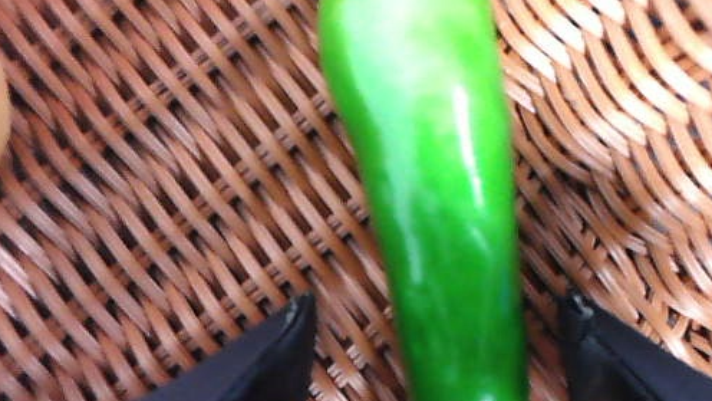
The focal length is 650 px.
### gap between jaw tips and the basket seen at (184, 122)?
7.2 centimetres

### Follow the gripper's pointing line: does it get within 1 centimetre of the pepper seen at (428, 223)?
no

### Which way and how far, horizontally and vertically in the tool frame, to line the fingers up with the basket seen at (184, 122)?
5.6 centimetres left and 3.3 centimetres up

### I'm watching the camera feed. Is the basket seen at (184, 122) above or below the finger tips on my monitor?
above

